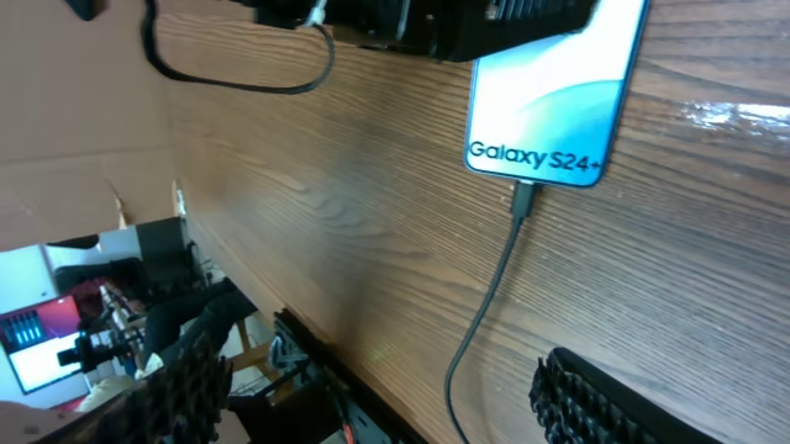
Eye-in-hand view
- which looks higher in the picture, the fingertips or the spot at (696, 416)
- The fingertips
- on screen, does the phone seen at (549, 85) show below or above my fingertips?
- Above
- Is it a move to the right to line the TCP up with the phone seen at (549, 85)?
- Yes
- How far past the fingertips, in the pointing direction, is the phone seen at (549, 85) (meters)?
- 0.160 m
